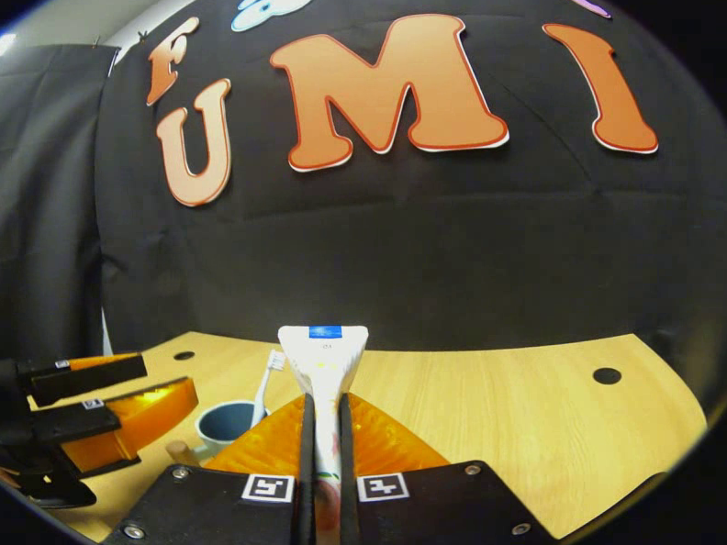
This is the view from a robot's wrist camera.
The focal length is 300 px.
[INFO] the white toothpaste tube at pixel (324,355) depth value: 15.0 centimetres
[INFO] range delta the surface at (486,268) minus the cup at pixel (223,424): 19.1 centimetres
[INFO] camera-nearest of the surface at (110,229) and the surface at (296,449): The surface at (296,449)
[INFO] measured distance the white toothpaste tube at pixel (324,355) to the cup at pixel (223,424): 17.7 centimetres
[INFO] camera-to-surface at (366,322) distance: 50.6 centimetres
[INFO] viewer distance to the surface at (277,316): 56.7 centimetres
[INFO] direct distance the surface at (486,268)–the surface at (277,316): 40.4 centimetres
